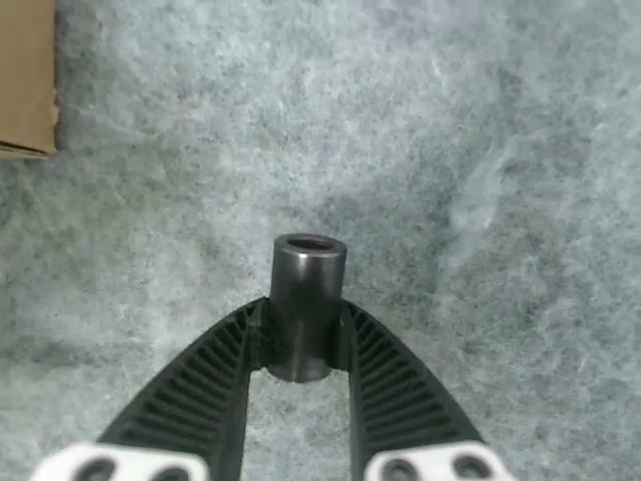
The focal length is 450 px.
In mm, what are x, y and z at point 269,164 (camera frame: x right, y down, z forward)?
(-19, -24, 140)

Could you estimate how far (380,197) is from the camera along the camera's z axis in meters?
0.138

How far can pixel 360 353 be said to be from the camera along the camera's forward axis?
106 mm

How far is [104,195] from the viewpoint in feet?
0.468

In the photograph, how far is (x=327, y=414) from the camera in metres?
0.140

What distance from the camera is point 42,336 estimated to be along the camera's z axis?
145 millimetres

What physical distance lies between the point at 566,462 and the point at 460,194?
0.284ft

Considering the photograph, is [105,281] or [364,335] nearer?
[364,335]

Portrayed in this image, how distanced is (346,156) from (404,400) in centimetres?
7.6

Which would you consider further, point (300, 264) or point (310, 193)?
point (310, 193)

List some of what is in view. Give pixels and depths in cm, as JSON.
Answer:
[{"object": "box", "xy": [25, 81], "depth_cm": 12.5}, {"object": "black sleeve", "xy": [308, 286], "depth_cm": 11.2}]

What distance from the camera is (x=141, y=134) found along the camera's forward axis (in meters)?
0.142

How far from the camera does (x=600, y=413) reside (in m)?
0.135

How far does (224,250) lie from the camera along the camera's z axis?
141mm

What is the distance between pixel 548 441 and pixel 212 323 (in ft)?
0.355

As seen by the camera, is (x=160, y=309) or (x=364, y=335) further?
(x=160, y=309)

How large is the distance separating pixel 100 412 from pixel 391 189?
115 mm

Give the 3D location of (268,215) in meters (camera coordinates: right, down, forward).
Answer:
(-0.019, -0.008, 0.140)
